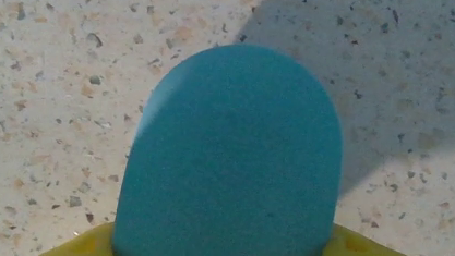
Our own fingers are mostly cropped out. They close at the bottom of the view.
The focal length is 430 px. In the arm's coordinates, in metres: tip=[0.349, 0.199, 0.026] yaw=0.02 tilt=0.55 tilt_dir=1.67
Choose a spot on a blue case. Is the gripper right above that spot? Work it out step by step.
Blue case: pixel (229, 178)
Going straight down, the gripper lands at: (220, 253)
Offset right in the image ≈ 0.002 m
Offset up in the image ≈ 0.019 m
Image right, in the arm's axes = (cos(yaw), sin(yaw)) = (cos(0.02), sin(0.02)) = (1.000, 0.020)
Image up, in the arm's axes = (-sin(yaw), cos(yaw)) = (-0.020, 1.000)
Move = offset right · image right + offset up · image up = 0.002 · (1.000, 0.020) + 0.019 · (-0.020, 1.000) = (0.002, 0.019) m
Target = tip + move = (0.349, 0.199) + (0.002, 0.019) = (0.351, 0.218) m
Length of the move = √(0.002² + 0.019²) = 0.019 m
Lined up (within 0.02 m)? 0.019 < 0.02, so yes
